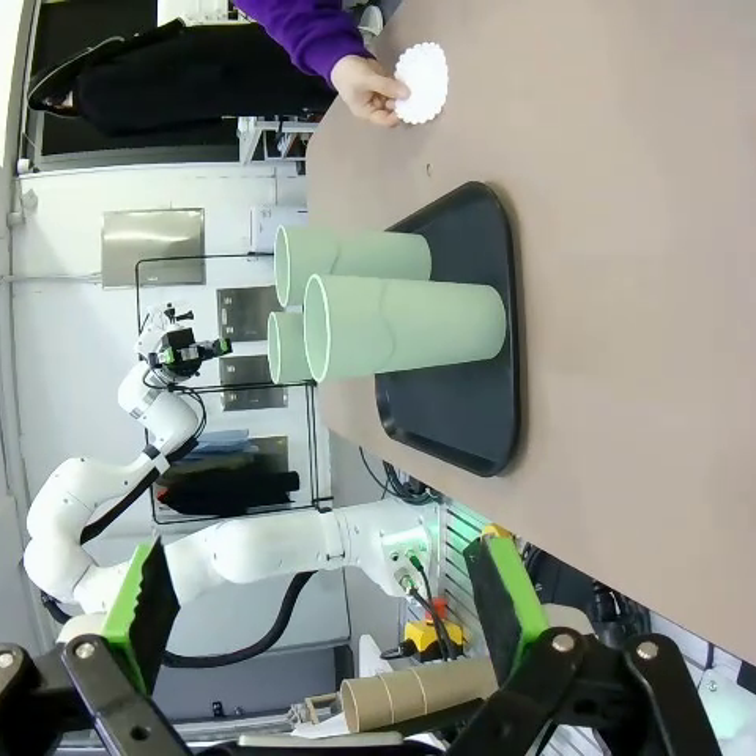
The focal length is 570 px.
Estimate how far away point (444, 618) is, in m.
0.914
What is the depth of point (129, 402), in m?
1.103
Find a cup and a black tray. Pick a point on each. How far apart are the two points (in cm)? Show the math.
Cup: pixel (306, 251), depth ~ 55.2 cm
Black tray: pixel (454, 413), depth ~ 57.0 cm
Difference across the image ~ 22.0 cm
Depth difference = 57.0 - 55.2 = 1.8 cm
Total distance = sqrt(difference across the image**2 + depth difference**2) = sqrt(22.0**2 + 1.8**2) = 22.1 cm
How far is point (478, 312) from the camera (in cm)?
45.4
